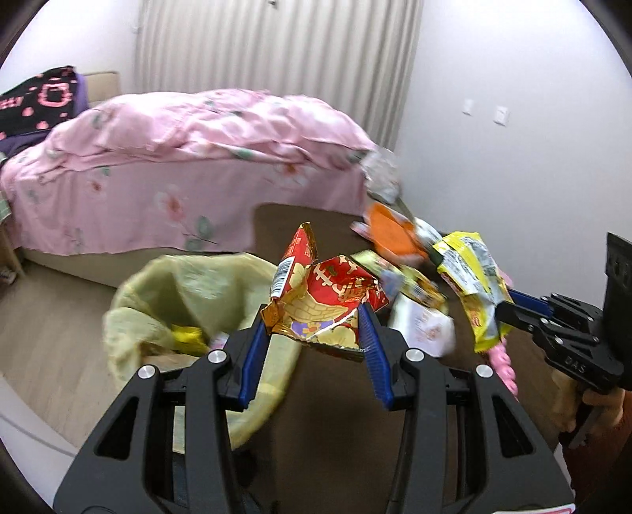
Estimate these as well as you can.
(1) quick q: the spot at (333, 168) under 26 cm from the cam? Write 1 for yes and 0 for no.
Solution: 0
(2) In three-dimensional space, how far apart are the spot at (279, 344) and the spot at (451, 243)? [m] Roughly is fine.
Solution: about 0.19 m
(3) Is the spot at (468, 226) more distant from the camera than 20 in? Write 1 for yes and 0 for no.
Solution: 1
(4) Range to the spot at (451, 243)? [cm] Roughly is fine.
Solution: about 21 cm
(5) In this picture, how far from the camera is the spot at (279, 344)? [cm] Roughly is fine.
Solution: about 21 cm
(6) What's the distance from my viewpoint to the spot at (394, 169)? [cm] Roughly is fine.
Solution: about 181 cm
